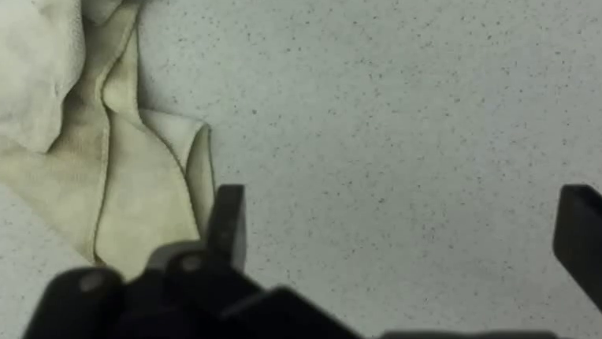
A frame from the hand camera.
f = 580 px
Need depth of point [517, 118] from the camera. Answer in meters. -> 0.358 meters
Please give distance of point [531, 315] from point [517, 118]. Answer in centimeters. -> 14.3 centimeters
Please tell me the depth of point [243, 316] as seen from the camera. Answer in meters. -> 0.094 meters
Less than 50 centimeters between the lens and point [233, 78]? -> yes
